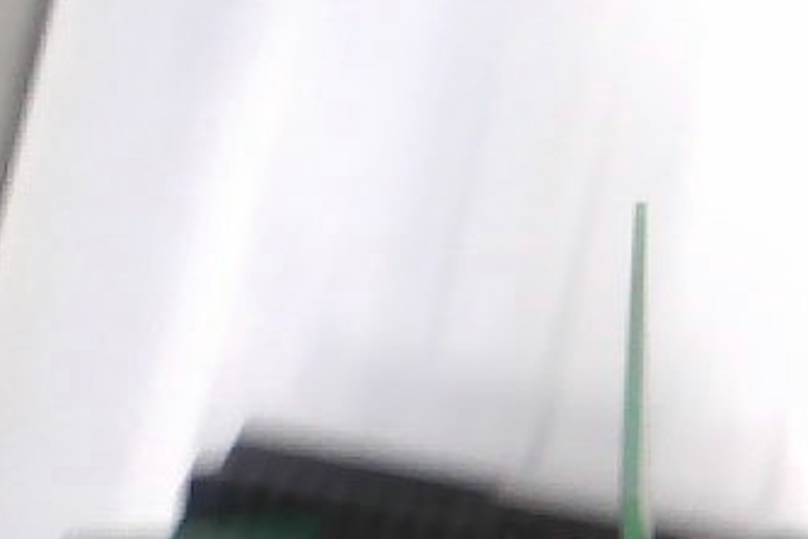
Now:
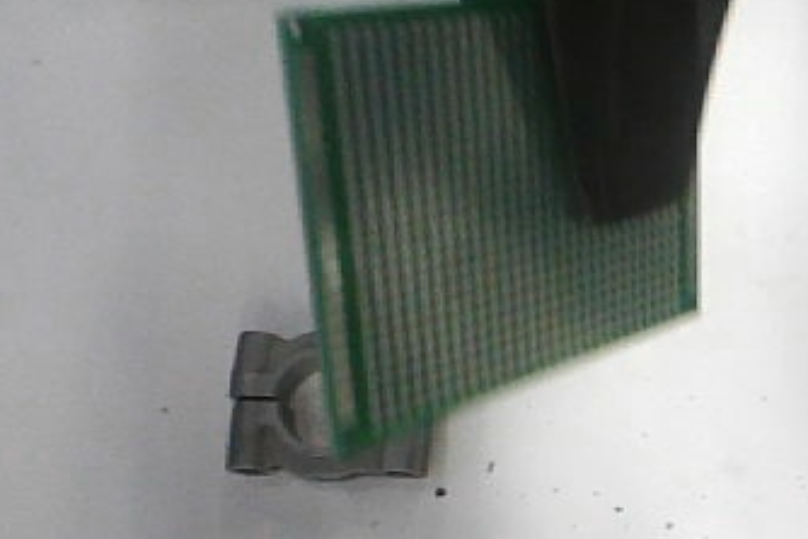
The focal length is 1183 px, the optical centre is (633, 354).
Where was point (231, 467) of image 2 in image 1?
out of view
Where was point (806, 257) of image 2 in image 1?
out of view
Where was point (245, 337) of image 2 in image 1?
out of view
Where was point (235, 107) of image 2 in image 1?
out of view
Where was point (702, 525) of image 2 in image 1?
out of view
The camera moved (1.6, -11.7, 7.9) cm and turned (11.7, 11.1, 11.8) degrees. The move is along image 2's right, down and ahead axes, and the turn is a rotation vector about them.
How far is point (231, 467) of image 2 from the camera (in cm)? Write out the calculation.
In image 1: out of view, so can't triangulate
Depth by eye ≈ 31.4 cm
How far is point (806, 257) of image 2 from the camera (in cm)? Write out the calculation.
In image 1: out of view, so can't triangulate
Depth by eye ≈ 32.9 cm
